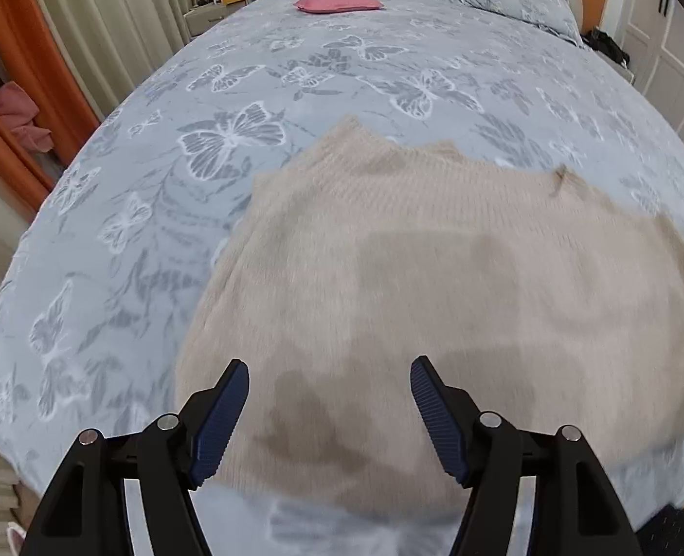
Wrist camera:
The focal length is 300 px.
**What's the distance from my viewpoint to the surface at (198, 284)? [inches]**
8.2

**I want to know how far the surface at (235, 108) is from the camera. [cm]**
32.3

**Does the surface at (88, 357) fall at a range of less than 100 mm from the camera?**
No

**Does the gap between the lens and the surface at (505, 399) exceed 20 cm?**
No

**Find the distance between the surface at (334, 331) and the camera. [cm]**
17.5

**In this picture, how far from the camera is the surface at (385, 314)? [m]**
0.179

